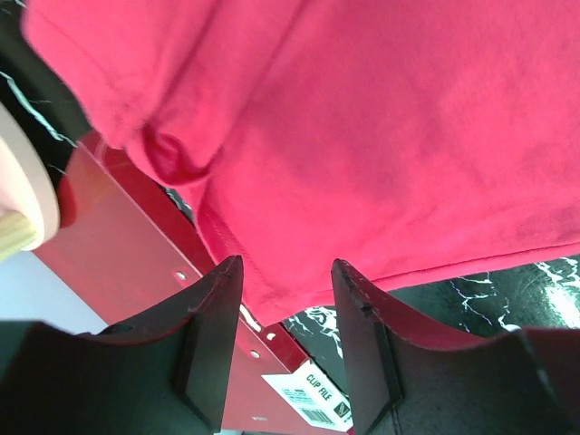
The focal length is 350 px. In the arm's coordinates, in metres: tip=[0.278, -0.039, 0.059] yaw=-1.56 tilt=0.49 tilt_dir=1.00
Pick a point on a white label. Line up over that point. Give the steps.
White label: at (309, 391)
Spot straight below the gripper: (326, 208)
Gap right in the picture ≈ 0.001 m
Gap up in the picture ≈ -0.168 m
Picture right, in the arm's axes = (cos(yaw), sin(yaw)) = (cos(-1.56), sin(-1.56)) = (0.011, -1.000)
Picture up, in the arm's axes = (-sin(yaw), cos(yaw)) = (1.000, 0.011)
Move = gap right * picture right + gap up * picture up = 0.001 * (0.011, -1.000) + (-0.168) * (1.000, 0.011) = (-0.168, -0.003) m
Target = tip + move = (0.278, -0.039) + (-0.168, -0.003) = (0.110, -0.042) m
Length of the move = sqrt((-0.168)^2 + (-0.003)^2) = 0.168 m
Lined up to begin with (within 0.02 m)? 0.168 >= 0.02, so no
